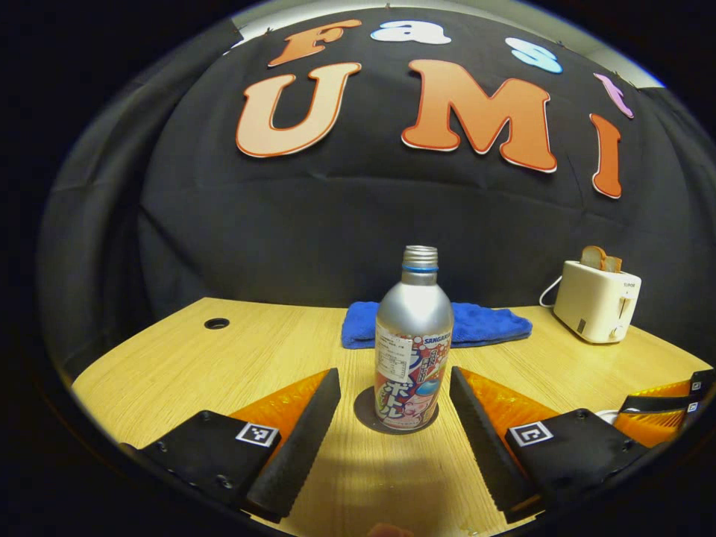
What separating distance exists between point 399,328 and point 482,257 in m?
0.399

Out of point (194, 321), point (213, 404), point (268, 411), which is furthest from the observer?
point (194, 321)

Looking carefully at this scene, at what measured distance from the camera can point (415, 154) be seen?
399 millimetres

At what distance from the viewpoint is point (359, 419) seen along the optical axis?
0.196 m

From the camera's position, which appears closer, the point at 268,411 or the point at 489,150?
the point at 268,411

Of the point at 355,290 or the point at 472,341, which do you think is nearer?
the point at 472,341

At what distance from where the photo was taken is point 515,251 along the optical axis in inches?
17.96

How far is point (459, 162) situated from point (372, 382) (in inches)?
18.00

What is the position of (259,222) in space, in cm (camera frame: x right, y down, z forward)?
(-21.1, -11.0, 47.0)

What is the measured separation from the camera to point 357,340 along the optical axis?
1.182 ft

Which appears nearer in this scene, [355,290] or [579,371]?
[579,371]

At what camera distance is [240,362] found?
0.952ft

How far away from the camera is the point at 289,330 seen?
0.411 metres

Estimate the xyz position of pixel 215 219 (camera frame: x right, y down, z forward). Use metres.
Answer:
(-0.332, -0.127, 0.471)

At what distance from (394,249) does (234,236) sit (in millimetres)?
353

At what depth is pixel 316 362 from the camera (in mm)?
313

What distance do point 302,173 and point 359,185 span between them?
12.0 cm

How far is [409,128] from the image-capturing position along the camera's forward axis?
1.255 ft

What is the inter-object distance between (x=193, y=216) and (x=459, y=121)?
0.639m

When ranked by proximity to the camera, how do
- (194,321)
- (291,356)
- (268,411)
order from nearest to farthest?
(268,411)
(291,356)
(194,321)

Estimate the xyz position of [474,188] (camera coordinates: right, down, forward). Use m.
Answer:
(0.228, -0.186, 0.412)

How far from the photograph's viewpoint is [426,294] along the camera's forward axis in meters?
0.155

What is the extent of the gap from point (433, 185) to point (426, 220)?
8.0cm
